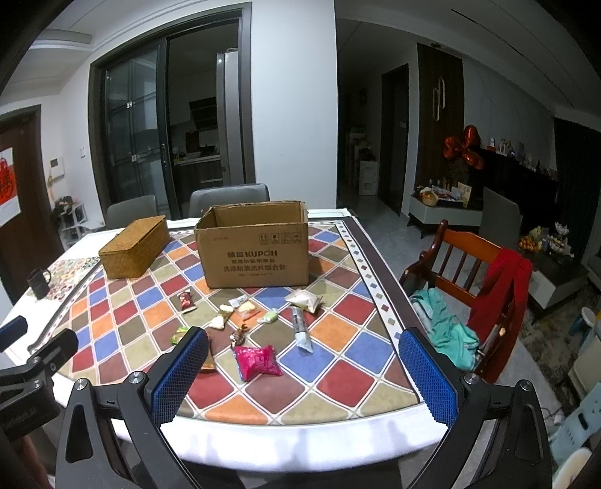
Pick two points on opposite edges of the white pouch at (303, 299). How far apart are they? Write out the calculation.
Real size ≈ 6.3 cm
Endpoints: (290, 293), (319, 306)
Size in the image = √((319 - 290)² + (306 - 293)²) = 32 px
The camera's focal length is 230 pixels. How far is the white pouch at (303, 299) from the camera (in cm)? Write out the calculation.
Depth = focal length · real size / size in the image = 230 · 6.3 / 32 = 45.3 cm
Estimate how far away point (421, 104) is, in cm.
187.7
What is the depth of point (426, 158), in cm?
219.5
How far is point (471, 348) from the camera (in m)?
0.529
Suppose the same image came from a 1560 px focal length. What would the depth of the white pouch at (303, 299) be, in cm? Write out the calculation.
Depth = focal length · real size / size in the image = 1560 · 6.3 / 32 = 307.1 cm
